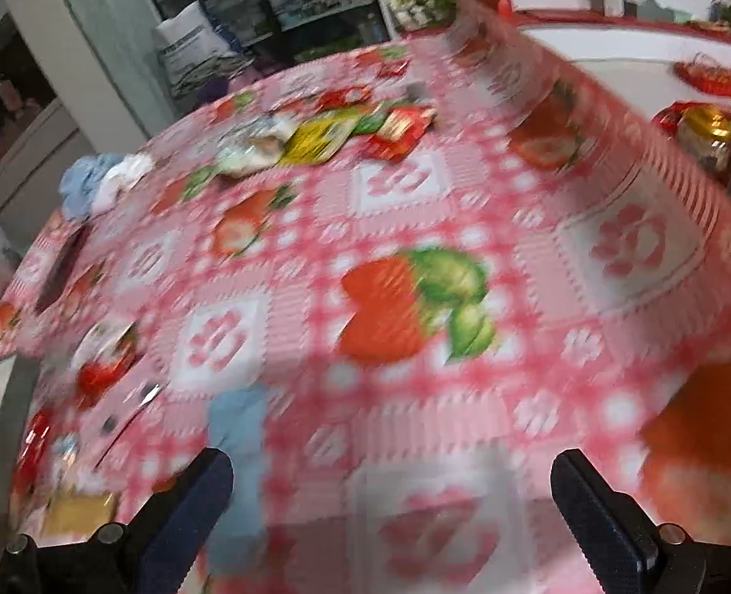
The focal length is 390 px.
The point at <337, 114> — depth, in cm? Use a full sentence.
Relative to the camera, the point at <337, 114> sits at a depth of 39.0 cm.
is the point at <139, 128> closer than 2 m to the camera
Yes.
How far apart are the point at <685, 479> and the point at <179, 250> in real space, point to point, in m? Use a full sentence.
The Euclidean distance from the point at <685, 479> to the point at <179, 250> measures 0.391 m.
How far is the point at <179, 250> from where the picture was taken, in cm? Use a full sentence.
In this image, the depth of the point at <179, 250> is roughly 32.6 cm.
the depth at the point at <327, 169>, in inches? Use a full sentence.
The distance from the camera to the point at <327, 169> is 12.8 in.
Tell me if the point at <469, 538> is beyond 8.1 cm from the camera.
Yes.
